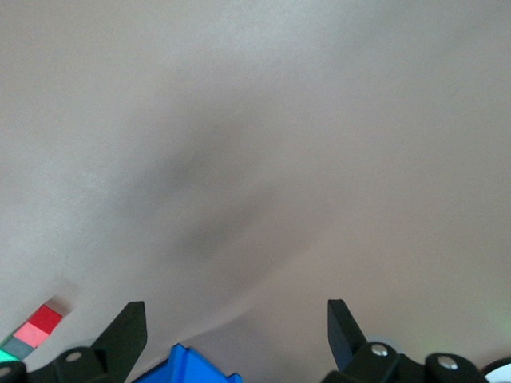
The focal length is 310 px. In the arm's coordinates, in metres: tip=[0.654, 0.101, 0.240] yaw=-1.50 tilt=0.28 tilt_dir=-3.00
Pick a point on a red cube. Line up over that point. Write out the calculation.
Red cube: pixel (41, 327)
Where the gripper would land: (242, 165)
Error right in the image ≈ -0.288 m
Error up in the image ≈ -0.221 m
Image right, in the arm's axes = (cos(yaw), sin(yaw)) = (cos(-1.50), sin(-1.50)) = (0.071, -0.997)
Image up, in the arm's axes = (-sin(yaw), cos(yaw)) = (0.997, 0.071)
Move = error right × image right + error up × image up = -0.288 × (0.071, -0.997) + (-0.221) × (0.997, 0.071) = (-0.241, 0.271) m
Target = tip + move = (0.654, 0.101) + (-0.241, 0.271) = (0.413, 0.372) m
Distance to move = √((-0.241)² + 0.271²) = 0.363 m
Lined up before the move (within 0.02 m)? 0.363 ≥ 0.02, so no
